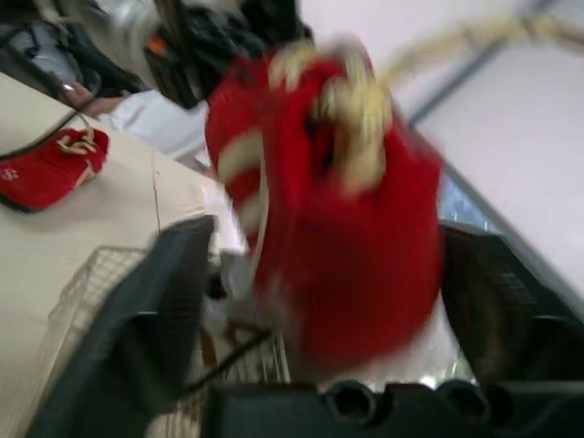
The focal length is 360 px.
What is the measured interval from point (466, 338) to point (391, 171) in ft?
0.136

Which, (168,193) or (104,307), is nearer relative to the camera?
(104,307)

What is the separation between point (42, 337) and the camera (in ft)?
1.048

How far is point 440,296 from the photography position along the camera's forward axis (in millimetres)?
86

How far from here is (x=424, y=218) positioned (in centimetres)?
7.7

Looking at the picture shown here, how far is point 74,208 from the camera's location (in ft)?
1.505

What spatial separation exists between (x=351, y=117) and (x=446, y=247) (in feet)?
0.127

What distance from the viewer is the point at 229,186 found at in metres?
0.111

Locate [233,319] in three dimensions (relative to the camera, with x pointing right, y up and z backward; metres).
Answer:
(-0.048, -0.080, -0.285)

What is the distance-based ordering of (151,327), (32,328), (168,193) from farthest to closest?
(168,193)
(32,328)
(151,327)

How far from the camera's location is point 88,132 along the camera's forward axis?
493 millimetres

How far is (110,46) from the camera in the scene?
24.0 centimetres

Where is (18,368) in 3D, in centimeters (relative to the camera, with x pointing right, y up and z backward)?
(-22.6, -12.3, -29.1)

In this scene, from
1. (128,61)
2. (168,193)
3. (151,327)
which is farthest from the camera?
(168,193)

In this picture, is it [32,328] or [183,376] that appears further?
[32,328]

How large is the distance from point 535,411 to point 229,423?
4.3 centimetres

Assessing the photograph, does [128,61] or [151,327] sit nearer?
[151,327]

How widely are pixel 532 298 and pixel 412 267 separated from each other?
22mm

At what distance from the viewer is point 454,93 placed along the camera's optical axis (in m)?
0.879

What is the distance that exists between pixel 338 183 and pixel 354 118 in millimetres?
15

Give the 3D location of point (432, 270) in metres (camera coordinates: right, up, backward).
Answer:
(0.032, -0.012, -0.081)

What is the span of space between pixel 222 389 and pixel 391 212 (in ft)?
0.153

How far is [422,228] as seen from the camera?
0.251 feet
